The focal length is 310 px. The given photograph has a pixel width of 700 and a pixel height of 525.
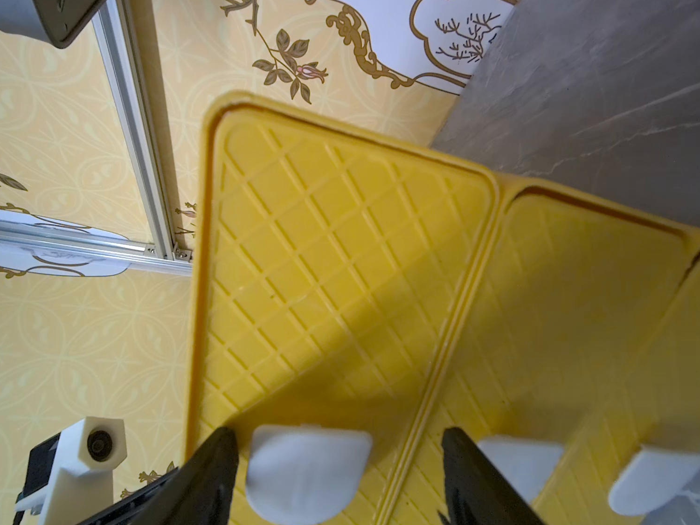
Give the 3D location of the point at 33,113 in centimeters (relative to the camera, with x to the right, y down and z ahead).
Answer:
(-44.8, -19.6, 42.0)

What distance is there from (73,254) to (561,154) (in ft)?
2.77

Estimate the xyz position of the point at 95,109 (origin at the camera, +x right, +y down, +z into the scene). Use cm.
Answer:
(-35.7, -19.9, 42.0)

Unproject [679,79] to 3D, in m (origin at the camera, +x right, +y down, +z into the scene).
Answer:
(0.183, -0.096, 0.187)

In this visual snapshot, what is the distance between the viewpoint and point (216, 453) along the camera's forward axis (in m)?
0.08

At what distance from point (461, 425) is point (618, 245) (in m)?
0.07

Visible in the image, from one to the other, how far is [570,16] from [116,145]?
22.64 inches

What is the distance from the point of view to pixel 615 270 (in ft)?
0.32

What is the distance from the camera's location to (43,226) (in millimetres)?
603

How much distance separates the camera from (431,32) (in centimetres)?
37.0

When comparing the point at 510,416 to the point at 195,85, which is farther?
the point at 195,85

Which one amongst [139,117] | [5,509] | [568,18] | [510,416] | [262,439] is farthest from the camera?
[5,509]

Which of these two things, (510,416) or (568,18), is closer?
(510,416)

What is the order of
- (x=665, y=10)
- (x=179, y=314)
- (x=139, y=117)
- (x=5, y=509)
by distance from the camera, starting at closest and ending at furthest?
(x=665, y=10) → (x=139, y=117) → (x=5, y=509) → (x=179, y=314)

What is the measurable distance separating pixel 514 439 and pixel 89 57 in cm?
53.9

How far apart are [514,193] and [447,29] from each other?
374 millimetres

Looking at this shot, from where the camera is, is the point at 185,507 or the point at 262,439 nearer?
the point at 185,507

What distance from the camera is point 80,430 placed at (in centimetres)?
19.9

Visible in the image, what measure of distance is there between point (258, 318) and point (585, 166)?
25.0cm

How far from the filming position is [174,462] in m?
0.53

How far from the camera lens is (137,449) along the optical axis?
523mm

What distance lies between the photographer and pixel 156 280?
675 mm

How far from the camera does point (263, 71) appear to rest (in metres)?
0.40
